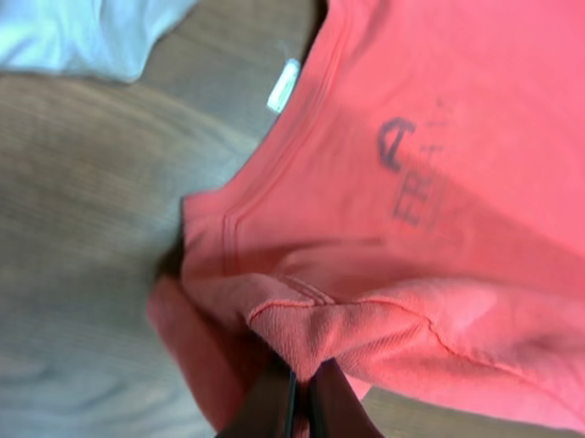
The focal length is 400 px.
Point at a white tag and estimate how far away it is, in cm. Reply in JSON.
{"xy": [287, 80], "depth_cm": 25.2}
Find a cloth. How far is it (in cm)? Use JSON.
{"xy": [441, 237], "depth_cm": 29.4}
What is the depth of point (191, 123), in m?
0.23
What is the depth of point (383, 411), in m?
0.28
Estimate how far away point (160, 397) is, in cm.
23.1
